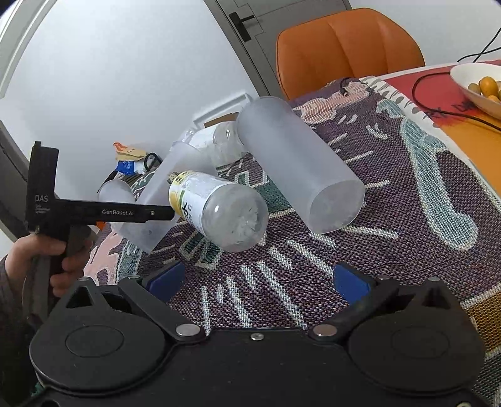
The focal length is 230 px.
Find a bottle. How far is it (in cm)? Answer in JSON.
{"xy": [228, 212], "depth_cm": 19.6}
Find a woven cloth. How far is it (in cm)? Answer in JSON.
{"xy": [428, 218], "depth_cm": 15.3}
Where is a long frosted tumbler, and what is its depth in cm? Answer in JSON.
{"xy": [317, 182], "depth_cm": 16.7}
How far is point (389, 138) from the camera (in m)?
0.232
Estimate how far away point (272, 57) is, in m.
1.363
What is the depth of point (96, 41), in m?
1.146
